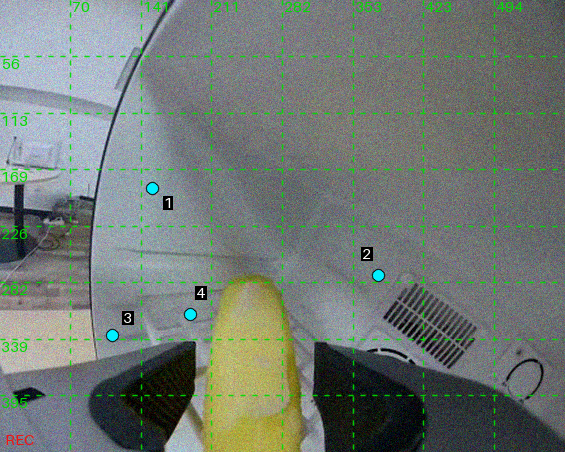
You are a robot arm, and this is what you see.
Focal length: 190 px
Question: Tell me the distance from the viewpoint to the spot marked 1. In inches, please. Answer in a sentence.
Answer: I'd say 4in.

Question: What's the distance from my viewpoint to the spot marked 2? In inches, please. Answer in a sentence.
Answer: The spot marked 2 sits about 7in away.

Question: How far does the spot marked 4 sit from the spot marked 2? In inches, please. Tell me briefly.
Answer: Straight line: 7in.

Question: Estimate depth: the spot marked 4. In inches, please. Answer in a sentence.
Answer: The spot marked 4 sits about 5in away.

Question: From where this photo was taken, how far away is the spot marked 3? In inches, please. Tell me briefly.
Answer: 4in or so.

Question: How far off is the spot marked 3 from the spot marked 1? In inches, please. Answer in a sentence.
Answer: My estimate is 5in.

